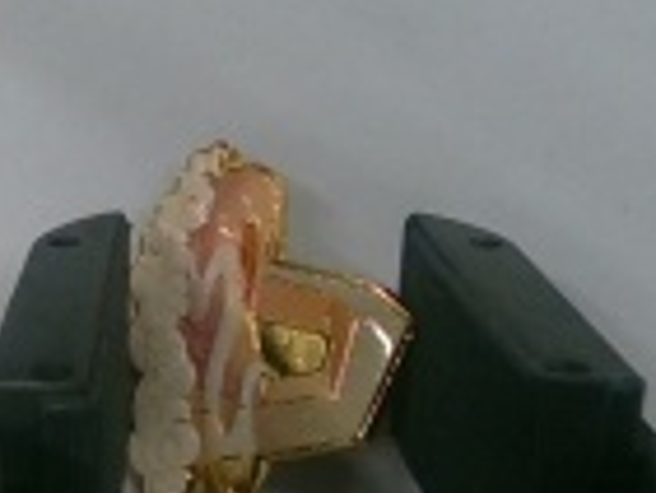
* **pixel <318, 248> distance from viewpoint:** 11.4 cm.
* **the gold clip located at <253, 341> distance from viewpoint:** 10.1 cm.
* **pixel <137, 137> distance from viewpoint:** 11.3 cm.
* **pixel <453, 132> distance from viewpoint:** 11.9 cm.
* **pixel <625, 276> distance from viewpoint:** 11.9 cm.
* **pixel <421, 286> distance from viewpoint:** 8.9 cm.
